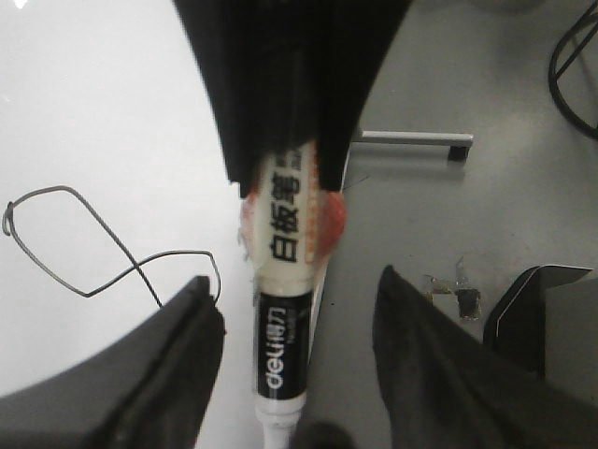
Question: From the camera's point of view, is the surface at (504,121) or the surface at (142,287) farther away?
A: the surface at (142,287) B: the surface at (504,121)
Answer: B

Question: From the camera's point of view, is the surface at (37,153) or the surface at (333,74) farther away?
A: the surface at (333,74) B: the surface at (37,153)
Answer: B

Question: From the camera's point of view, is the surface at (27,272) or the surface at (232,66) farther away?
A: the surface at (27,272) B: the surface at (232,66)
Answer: A

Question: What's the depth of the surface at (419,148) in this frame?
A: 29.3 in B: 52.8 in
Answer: B

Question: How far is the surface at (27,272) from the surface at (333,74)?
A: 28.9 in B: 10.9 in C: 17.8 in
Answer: B

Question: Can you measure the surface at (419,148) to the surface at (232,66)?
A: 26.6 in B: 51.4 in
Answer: B

